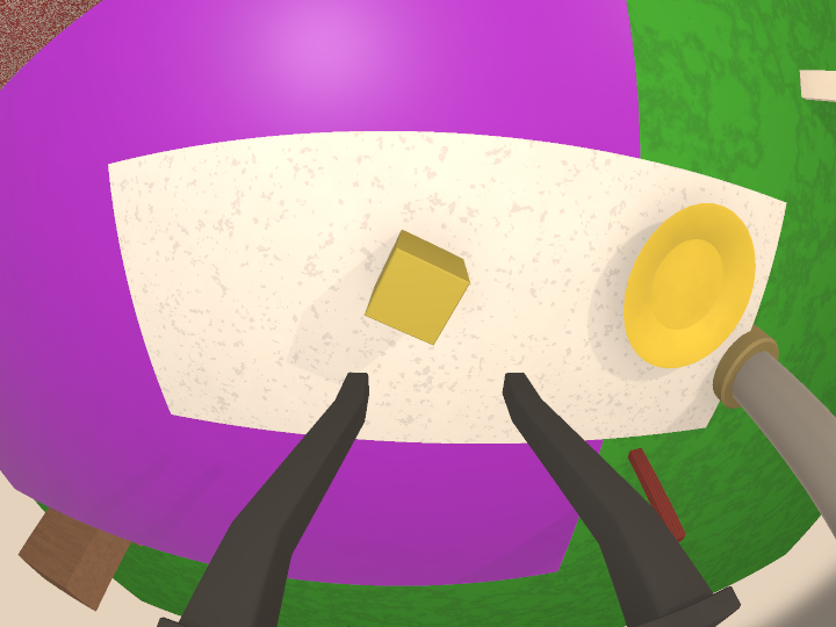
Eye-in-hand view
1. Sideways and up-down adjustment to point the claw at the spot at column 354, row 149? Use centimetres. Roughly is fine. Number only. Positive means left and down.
5, -8
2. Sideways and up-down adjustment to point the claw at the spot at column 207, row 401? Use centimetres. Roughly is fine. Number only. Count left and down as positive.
21, 13
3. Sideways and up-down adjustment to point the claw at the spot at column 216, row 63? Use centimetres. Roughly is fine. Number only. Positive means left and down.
15, -16
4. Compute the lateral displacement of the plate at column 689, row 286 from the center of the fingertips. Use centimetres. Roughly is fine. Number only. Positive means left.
-22
